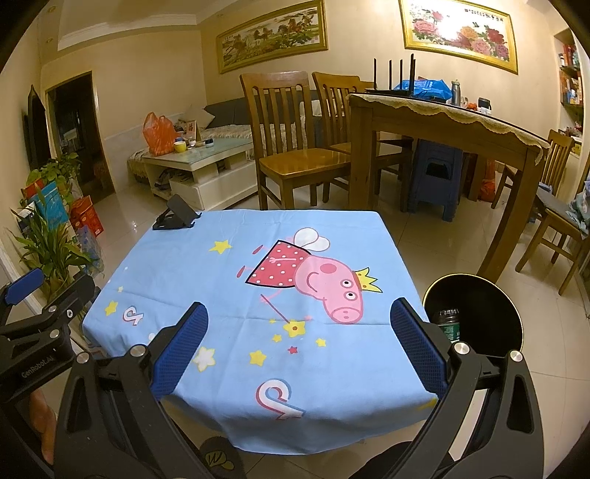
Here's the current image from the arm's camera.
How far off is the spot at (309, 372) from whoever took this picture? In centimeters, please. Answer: roughly 23.2 cm
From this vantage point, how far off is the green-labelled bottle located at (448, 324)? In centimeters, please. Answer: roughly 37.6 cm
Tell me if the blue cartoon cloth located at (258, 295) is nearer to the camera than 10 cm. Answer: no
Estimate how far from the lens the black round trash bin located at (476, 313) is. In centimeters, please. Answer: roughly 37.3 cm
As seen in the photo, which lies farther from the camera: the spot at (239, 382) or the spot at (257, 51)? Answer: the spot at (257, 51)
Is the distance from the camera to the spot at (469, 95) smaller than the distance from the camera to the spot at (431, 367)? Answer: no
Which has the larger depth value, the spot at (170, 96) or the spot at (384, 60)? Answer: the spot at (170, 96)
